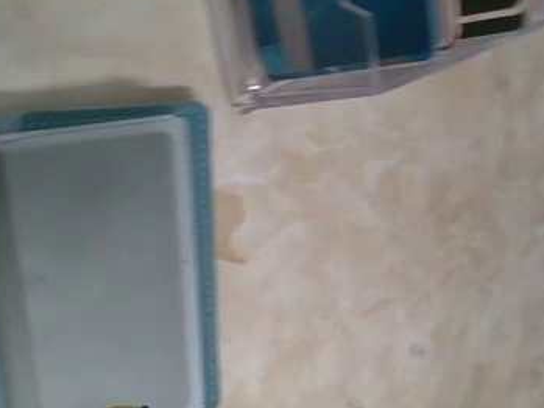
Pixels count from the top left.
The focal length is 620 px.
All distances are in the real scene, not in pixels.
What distance separates the spot at 243,365 from the spot at 38,355?
Roughly 9.0 cm in a straight line.
Between the spot at 507,0 and the spot at 80,80, how far is it?
My estimate is 13.1 cm.
Find the real distance, not the image one, between the spot at 329,386 and the spot at 200,360.
Somewhere around 9.3 cm.
From the camera's point of view, is the spot at 329,386 or the spot at 233,390 farther away?
The spot at 329,386 is deeper.
